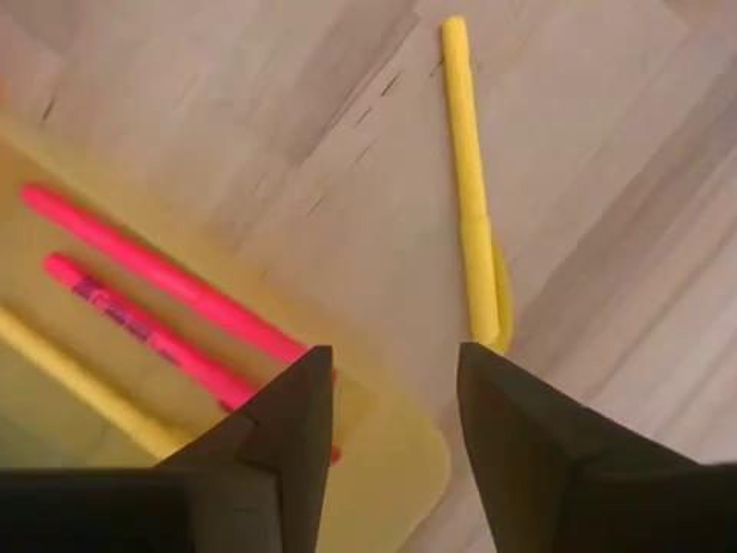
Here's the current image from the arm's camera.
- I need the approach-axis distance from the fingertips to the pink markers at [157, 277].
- 8.3 cm
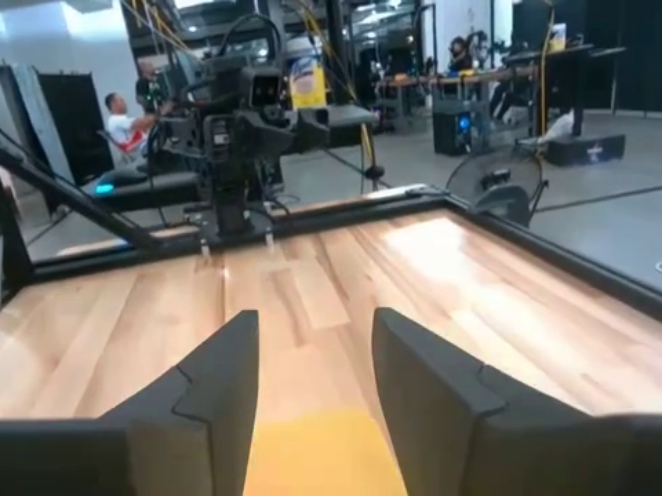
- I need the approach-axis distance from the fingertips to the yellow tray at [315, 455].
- 9.9 cm
